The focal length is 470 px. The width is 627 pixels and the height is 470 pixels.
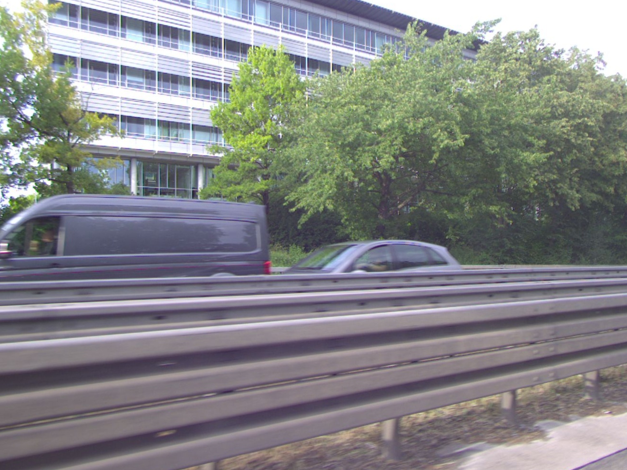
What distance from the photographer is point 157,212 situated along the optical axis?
30.2ft

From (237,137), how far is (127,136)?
12.4 meters

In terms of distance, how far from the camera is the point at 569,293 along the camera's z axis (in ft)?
13.8

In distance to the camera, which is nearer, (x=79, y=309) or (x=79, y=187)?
(x=79, y=309)

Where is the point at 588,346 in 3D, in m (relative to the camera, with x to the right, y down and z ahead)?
(2.44, 0.96, 4.41)

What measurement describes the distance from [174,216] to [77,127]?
1577 cm

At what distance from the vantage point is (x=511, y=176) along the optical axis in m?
22.5

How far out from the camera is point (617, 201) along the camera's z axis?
31.9 meters

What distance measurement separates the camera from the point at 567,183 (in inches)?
1145

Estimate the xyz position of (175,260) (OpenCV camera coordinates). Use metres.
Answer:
(-2.83, 0.51, 9.39)

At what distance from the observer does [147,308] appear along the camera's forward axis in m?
3.91

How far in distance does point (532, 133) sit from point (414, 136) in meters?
9.57

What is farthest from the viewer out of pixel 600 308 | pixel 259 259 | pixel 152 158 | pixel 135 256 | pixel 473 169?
pixel 152 158

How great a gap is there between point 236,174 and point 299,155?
5.90 meters

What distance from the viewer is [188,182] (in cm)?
3675

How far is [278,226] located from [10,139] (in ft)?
63.5

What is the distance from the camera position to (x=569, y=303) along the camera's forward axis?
4132 millimetres

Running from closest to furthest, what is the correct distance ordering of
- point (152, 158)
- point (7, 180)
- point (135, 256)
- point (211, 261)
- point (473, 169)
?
point (135, 256) → point (211, 261) → point (7, 180) → point (473, 169) → point (152, 158)

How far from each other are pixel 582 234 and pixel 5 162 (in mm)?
33095

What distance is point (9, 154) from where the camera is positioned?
63.5ft

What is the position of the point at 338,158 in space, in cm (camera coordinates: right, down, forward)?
(93, -289, 1852)

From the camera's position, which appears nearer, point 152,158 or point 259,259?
point 259,259

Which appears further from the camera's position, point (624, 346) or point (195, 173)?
point (195, 173)
